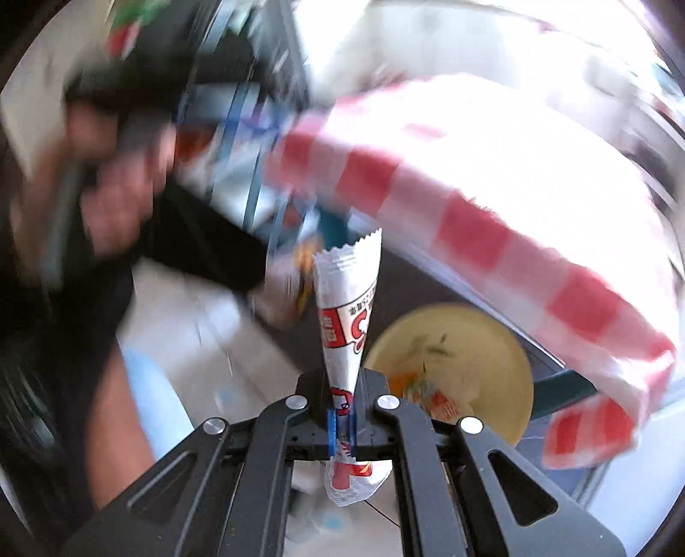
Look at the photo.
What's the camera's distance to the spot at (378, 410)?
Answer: 7 cm.
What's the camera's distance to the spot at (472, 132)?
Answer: 22 cm.
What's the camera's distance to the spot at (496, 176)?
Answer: 17 cm.
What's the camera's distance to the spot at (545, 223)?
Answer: 14 cm.
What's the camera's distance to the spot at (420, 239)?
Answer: 18 cm.
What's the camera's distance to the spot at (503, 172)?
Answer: 18 cm.
